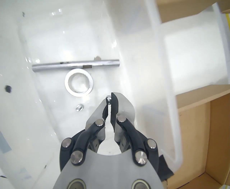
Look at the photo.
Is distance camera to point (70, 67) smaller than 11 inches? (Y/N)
Y.
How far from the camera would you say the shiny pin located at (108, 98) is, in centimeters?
12.4 centimeters.
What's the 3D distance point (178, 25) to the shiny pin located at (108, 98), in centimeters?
24.7 centimeters.
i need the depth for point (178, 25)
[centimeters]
19.1 centimeters.
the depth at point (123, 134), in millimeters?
82 millimeters.
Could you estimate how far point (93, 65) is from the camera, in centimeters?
16.5 centimeters.
